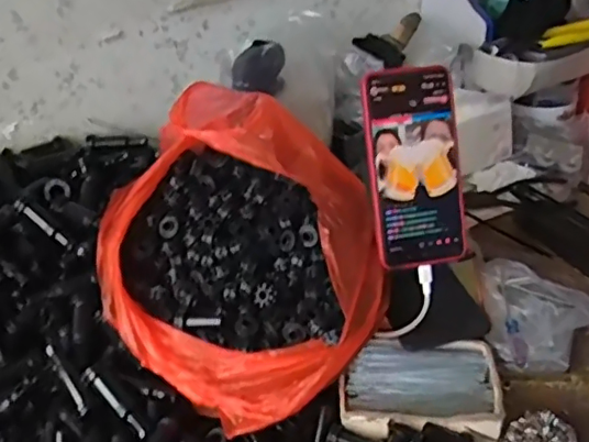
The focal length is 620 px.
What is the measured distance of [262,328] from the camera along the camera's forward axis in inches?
19.43

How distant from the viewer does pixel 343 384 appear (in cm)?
50.5

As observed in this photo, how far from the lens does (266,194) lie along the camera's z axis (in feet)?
1.848

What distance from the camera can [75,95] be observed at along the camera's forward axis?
27.96 inches

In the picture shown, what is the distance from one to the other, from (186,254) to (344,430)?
0.198m

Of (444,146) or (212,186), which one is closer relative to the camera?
(444,146)

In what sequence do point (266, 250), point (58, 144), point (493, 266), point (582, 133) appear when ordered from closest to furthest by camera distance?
point (266, 250), point (493, 266), point (58, 144), point (582, 133)

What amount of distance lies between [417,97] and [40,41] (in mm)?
416

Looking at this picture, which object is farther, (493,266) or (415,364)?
(493,266)

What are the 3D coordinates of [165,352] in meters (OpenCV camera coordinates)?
(-0.099, 0.101, 0.480)

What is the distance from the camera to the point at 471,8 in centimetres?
84.6

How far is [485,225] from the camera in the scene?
0.727m

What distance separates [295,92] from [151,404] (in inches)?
15.81

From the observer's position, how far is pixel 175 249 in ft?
1.768

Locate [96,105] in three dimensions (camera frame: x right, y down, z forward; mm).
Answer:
(-229, -134, 726)

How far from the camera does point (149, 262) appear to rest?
1.746 feet

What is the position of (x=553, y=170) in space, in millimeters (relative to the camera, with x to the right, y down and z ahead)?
(335, -65, 780)

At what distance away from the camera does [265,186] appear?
568 millimetres

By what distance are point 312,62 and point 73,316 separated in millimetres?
400

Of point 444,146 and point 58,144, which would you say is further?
point 58,144

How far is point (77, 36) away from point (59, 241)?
0.802 ft

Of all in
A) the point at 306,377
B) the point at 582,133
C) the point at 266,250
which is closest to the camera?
the point at 306,377

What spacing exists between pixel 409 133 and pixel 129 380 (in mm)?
304
